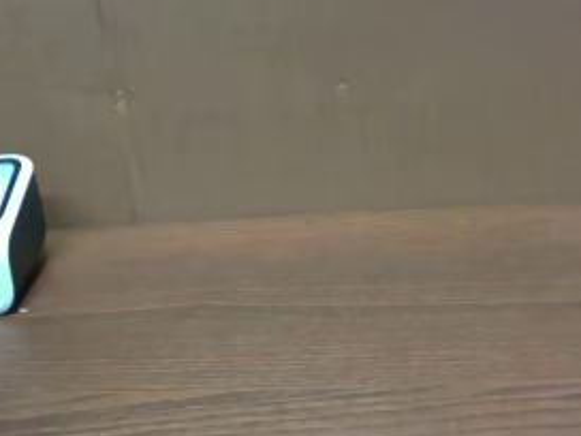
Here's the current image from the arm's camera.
1. How far from the camera would you say point (291, 197) is (millimetres)? A rough figure will do.
That's 628 millimetres.
2. Depth to point (186, 172), please. I need it in millimetres. A rough figure will do.
Around 622 millimetres.
3. Point (569, 182) is how far from the camera (millimetres)? A rough figure will do.
Approximately 616 millimetres.
4. What is the distance between the camera and point (312, 223) (millimetres)? A rough figure will do.
It's about 614 millimetres away.
5. What is the depth value of point (253, 41) (millimetres)? A rough figure will do.
Around 577 millimetres.
